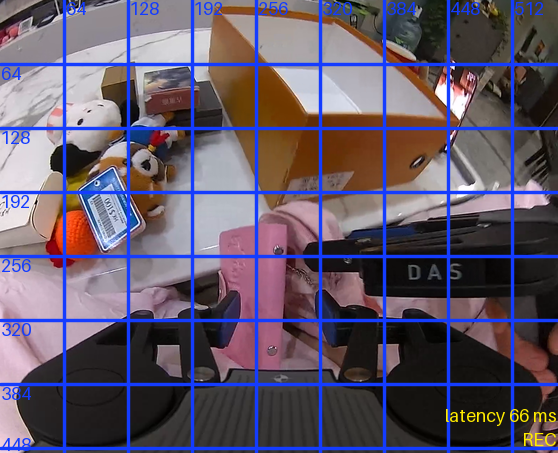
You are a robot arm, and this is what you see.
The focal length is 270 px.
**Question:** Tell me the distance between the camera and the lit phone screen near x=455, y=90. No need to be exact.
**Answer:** approximately 28 centimeters

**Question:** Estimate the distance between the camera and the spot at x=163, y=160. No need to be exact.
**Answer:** approximately 25 centimeters

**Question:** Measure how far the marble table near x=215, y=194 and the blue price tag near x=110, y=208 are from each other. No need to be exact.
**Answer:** approximately 10 centimeters

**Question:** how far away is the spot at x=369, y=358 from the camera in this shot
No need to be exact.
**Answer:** approximately 6 centimeters

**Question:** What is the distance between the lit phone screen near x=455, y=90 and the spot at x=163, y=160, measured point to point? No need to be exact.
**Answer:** approximately 40 centimeters

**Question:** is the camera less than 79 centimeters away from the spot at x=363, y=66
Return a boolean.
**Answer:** true

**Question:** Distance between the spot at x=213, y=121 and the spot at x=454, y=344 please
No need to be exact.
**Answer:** approximately 29 centimeters

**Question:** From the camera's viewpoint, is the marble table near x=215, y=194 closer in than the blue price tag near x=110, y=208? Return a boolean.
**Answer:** false

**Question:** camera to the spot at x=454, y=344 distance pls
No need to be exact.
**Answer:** approximately 6 centimeters

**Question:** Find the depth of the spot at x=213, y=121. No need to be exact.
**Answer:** approximately 27 centimeters

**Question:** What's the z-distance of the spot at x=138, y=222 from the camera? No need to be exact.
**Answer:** approximately 16 centimeters

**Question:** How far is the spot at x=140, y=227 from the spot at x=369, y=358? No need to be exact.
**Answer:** approximately 16 centimeters

